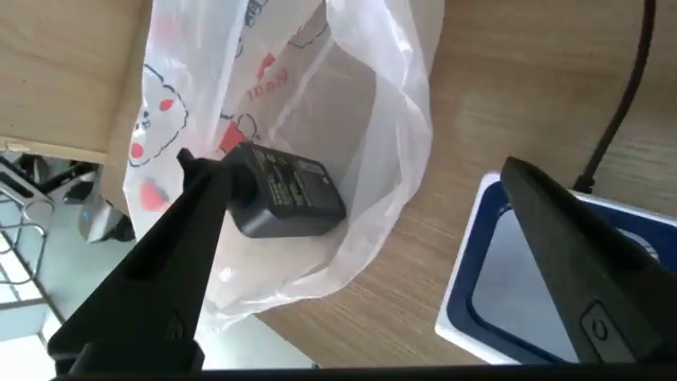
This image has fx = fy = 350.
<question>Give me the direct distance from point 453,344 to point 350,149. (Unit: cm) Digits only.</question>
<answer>16.9</answer>
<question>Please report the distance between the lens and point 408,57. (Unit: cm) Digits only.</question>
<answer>23.0</answer>
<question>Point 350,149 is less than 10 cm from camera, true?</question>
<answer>No.</answer>
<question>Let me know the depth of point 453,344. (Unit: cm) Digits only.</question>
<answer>24.2</answer>
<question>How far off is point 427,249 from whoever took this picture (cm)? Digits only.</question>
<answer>26.1</answer>
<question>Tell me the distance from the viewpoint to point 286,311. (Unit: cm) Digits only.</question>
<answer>32.2</answer>
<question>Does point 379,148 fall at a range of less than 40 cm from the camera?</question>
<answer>Yes.</answer>
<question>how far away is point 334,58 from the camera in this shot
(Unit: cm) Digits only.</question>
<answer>32.2</answer>
